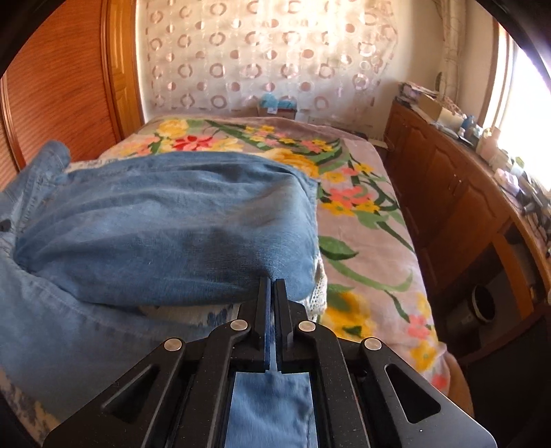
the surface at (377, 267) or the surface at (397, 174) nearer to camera The surface at (377, 267)
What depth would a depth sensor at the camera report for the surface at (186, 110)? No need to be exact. Approximately 177 centimeters
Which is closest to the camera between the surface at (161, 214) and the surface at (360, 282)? The surface at (161, 214)
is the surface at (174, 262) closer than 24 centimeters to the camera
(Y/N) Y
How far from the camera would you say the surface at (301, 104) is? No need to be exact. Approximately 166 centimeters
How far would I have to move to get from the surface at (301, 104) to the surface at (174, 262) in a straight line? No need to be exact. Approximately 188 centimeters
